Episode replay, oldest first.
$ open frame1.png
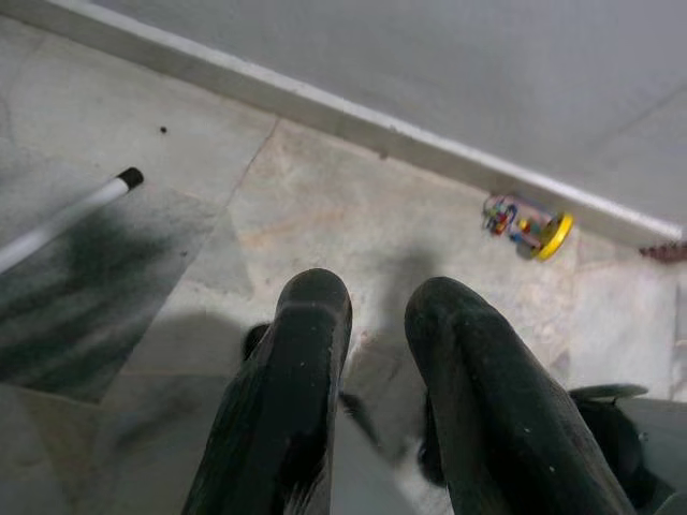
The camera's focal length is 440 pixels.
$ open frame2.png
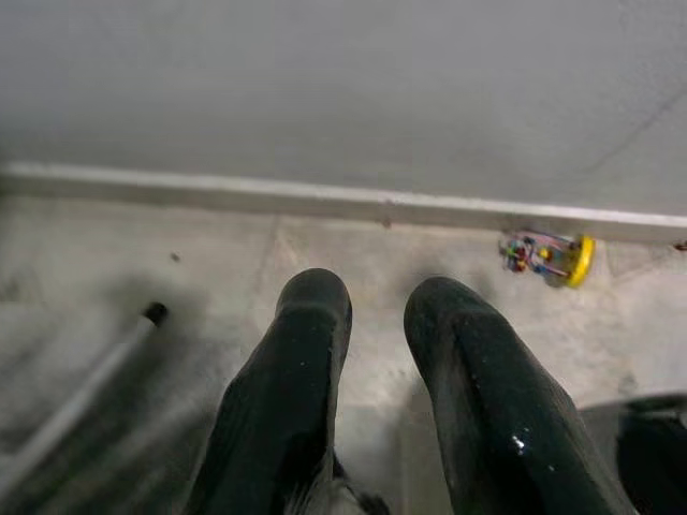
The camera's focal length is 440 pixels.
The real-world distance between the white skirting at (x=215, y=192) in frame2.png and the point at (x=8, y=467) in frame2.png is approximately 412 mm.
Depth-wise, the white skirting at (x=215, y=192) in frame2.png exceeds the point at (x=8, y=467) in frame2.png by 167 mm.
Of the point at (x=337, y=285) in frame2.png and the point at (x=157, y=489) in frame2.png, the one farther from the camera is the point at (x=157, y=489) in frame2.png.
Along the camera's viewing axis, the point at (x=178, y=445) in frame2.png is 622 mm out.
